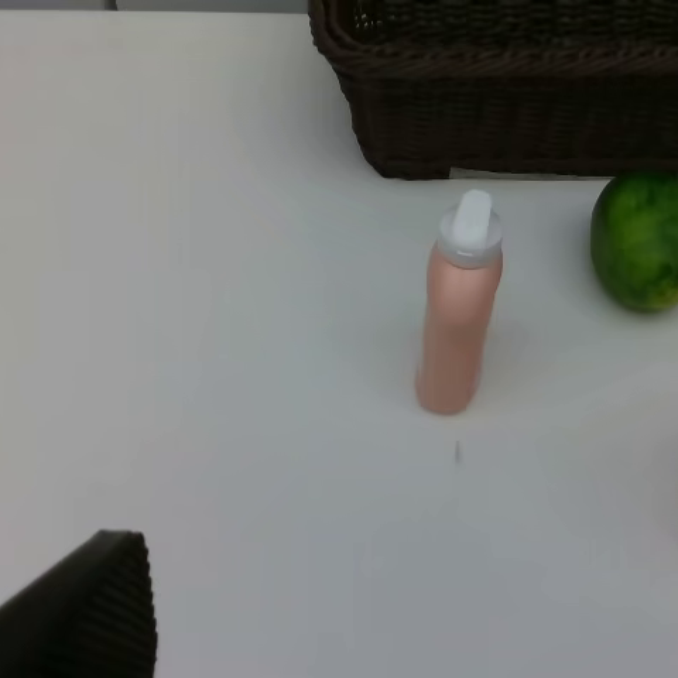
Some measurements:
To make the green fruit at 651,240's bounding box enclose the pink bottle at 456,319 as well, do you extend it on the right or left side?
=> Left
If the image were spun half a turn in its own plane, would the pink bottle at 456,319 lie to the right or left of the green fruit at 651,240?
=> Right
